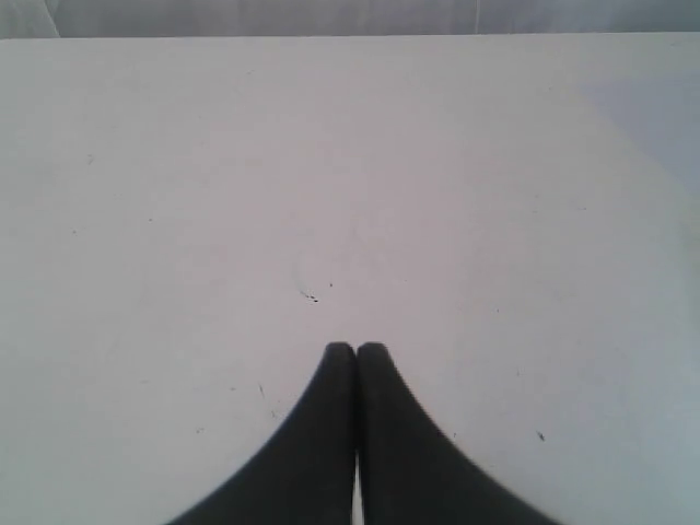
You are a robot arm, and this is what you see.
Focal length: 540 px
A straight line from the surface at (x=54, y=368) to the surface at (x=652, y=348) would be 0.314 meters long.
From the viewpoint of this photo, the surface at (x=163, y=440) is 0.247 meters away.
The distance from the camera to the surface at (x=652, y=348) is 0.290 meters.
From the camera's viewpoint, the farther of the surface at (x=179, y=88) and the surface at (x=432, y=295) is the surface at (x=179, y=88).
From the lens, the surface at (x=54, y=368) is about 0.280 meters away.
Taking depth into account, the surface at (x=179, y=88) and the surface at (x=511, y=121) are 0.336 meters apart.
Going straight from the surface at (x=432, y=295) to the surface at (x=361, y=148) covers 0.185 meters.
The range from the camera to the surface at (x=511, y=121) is 0.494 meters.
